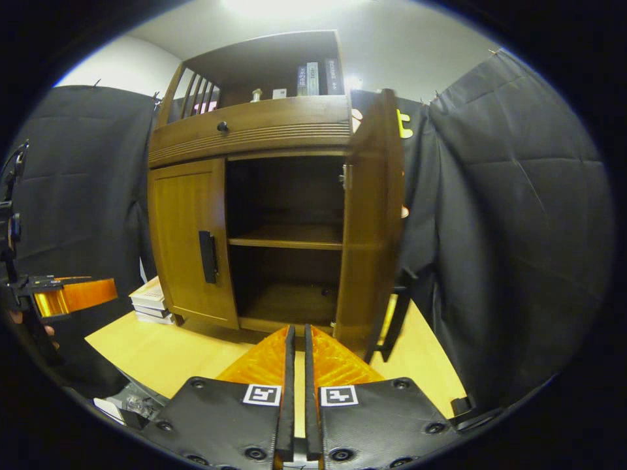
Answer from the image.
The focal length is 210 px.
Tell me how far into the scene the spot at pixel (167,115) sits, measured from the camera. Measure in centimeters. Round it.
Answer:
43 cm.
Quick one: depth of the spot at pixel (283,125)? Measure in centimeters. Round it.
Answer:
38 cm.
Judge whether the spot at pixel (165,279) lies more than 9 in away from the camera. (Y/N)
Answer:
Y.
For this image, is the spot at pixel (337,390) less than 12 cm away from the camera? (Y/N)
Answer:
Y.
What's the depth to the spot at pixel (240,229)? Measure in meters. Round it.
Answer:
0.56 m.
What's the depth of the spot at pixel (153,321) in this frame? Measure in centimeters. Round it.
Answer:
57 cm.
